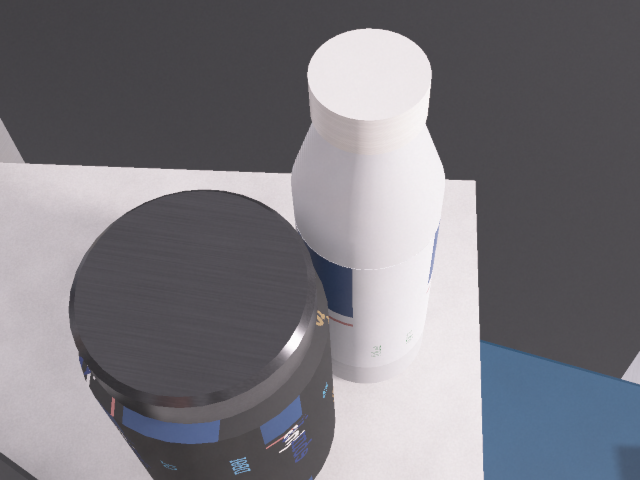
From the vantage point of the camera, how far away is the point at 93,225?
35.4 centimetres

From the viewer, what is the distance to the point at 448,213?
0.350m

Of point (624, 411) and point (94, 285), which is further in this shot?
point (624, 411)

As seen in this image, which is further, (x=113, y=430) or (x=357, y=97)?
(x=113, y=430)

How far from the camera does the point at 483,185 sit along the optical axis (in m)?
0.744

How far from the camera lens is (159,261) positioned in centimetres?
22.1

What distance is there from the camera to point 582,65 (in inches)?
23.40

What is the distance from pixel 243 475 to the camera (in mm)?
242

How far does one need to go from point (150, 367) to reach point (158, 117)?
0.647 metres

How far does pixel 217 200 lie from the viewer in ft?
0.756

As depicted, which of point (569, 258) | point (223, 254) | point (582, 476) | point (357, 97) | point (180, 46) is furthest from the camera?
point (569, 258)

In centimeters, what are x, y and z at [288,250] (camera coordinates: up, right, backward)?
(-0.3, -0.8, -22.1)

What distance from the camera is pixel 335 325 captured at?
0.277 m

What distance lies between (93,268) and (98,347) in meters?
0.023

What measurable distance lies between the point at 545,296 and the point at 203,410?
0.708m

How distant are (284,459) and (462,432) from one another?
8.1 cm

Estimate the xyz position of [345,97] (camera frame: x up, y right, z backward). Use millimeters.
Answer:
(34, 6, -200)

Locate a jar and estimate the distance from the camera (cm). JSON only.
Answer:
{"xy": [208, 339], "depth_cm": 20.8}
